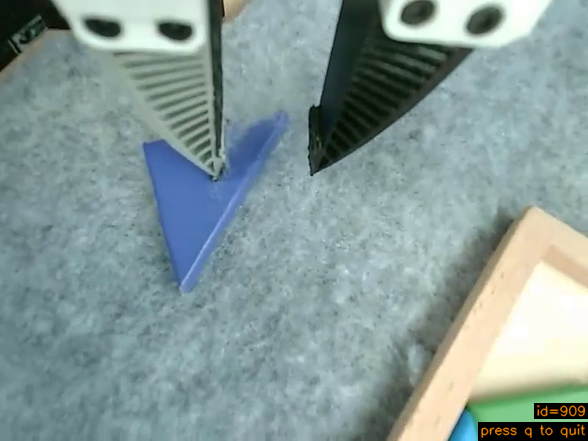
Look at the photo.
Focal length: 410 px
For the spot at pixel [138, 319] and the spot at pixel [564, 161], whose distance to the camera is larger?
I think the spot at pixel [564, 161].

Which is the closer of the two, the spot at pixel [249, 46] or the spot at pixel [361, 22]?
The spot at pixel [361, 22] is closest.

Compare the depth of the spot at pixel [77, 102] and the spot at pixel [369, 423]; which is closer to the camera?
Should be the spot at pixel [369, 423].

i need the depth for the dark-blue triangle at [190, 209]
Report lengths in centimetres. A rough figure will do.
I'd estimate 12 centimetres.

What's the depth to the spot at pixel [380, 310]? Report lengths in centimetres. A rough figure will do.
It's 11 centimetres away.

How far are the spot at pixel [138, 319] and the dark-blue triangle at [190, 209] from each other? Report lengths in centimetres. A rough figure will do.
My estimate is 3 centimetres.

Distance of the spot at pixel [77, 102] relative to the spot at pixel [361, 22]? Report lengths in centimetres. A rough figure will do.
I'd say 10 centimetres.

